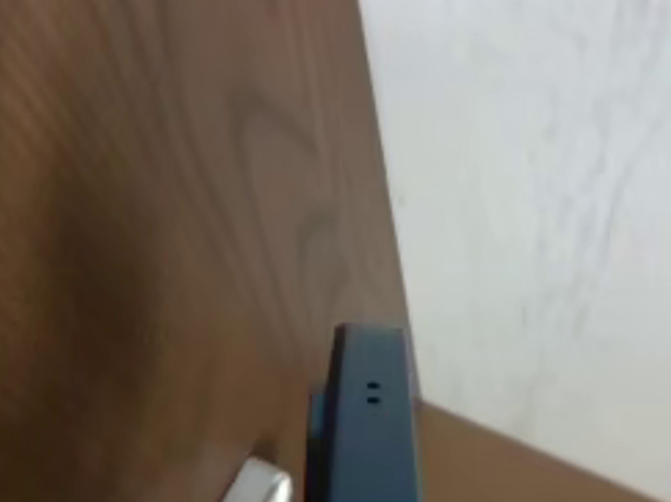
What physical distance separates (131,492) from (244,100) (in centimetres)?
20.8

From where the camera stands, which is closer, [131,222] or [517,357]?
[131,222]

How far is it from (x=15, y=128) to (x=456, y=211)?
39.2cm

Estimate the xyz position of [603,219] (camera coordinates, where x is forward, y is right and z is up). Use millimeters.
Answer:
(552, 165, 19)

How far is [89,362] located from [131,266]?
4.4 centimetres

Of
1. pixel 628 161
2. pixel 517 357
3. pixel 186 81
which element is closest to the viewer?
pixel 186 81

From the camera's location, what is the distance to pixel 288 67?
445mm

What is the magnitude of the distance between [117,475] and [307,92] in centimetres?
21.8

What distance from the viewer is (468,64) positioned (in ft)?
1.60

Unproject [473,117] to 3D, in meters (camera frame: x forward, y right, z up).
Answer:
(0.530, 0.081, 0.077)

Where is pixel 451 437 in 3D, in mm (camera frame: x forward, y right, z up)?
(1024, 134, -216)

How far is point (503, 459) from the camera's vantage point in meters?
1.00

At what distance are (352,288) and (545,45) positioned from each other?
26.9cm

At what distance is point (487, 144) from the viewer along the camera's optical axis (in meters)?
0.54

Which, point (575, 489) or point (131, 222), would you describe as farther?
point (575, 489)

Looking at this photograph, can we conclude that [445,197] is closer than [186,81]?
No

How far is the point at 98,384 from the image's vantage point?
0.39 m

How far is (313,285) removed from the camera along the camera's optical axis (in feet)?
1.93

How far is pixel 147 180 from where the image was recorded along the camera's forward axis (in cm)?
36.9

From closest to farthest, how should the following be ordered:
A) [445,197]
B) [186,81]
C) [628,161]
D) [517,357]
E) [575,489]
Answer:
[186,81] < [628,161] < [445,197] < [517,357] < [575,489]

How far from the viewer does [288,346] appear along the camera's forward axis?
0.59 meters

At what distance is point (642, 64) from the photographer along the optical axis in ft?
1.40

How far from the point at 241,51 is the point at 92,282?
0.12m
